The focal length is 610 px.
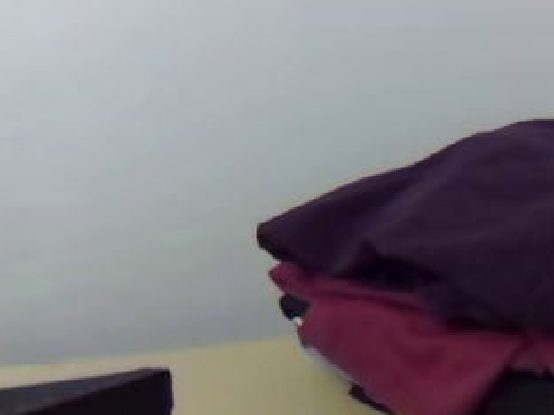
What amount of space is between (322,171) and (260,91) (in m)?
0.10

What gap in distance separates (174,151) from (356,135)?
187mm

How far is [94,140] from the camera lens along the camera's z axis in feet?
2.10

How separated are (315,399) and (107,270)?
32.2cm

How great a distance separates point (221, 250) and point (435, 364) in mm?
368

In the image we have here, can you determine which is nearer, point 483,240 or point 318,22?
point 483,240

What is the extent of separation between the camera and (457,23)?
574 mm

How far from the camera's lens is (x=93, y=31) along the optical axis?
62.0cm

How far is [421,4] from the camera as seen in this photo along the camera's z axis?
0.58 metres

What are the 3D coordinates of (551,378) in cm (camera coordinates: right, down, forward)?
(12.3, 7.8, 24.9)

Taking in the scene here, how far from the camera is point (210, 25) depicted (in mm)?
605

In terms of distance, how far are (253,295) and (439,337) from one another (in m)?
0.35

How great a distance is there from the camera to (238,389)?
476 millimetres

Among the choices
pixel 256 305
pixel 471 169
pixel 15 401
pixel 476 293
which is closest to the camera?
pixel 15 401

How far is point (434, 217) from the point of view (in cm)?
30.5

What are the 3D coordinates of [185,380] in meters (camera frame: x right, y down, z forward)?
(-0.083, 0.150, 0.516)

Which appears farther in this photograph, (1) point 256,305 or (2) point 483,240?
(1) point 256,305

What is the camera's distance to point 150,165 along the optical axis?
63.6cm

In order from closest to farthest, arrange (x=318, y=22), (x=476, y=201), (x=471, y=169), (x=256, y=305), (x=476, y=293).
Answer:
(x=476, y=293) < (x=476, y=201) < (x=471, y=169) < (x=318, y=22) < (x=256, y=305)

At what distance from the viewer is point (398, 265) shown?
34.1cm

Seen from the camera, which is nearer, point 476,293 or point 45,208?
point 476,293

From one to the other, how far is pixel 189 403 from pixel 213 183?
0.24 meters

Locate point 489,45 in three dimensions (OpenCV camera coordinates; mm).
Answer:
(209, -166, 573)
